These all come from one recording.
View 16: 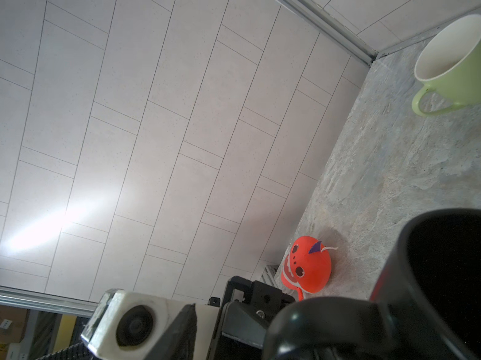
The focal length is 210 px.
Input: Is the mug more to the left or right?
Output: Right.
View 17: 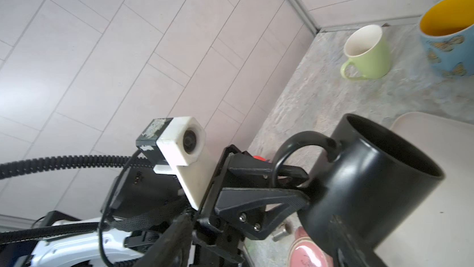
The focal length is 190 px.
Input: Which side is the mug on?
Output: Right.
